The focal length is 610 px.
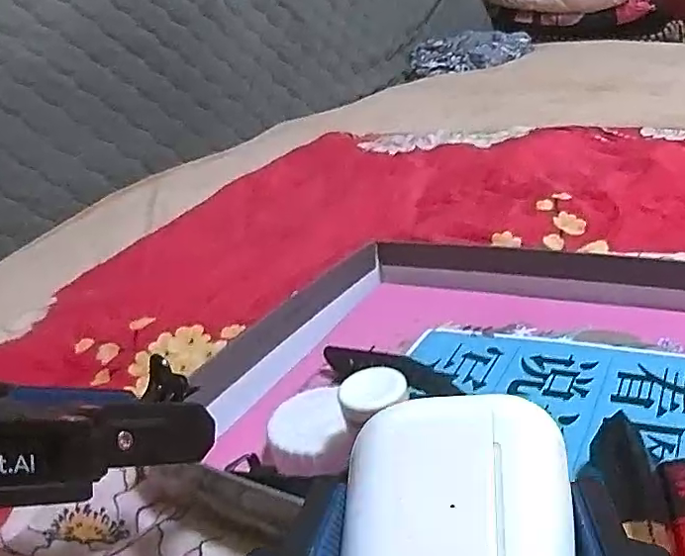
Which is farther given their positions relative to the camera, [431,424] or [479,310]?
[479,310]

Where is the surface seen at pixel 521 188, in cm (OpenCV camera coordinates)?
(15.2, -7.9, 50.9)

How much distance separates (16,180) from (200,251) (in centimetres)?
38.1

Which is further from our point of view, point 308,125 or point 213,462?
point 308,125

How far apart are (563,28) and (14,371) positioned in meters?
1.812

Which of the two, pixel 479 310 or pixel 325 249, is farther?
pixel 325 249

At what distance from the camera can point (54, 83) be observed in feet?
2.525

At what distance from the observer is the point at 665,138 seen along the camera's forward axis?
0.602 m

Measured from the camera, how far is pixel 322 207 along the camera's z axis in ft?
1.950

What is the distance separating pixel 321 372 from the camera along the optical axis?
1.103ft

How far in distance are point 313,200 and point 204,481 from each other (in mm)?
417

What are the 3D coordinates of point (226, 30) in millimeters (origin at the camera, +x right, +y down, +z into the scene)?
(-220, -438, 1014)

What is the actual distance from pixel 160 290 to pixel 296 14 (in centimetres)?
86.0

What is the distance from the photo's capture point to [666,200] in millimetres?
445

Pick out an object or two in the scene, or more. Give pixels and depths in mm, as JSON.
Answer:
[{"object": "grey quilted headboard", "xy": [78, 35], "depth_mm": 792}, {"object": "white earbud case", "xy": [459, 539], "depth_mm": 95}]

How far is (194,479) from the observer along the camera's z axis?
24.1cm

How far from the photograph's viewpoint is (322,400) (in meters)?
0.279

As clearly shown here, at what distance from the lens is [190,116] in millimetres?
962
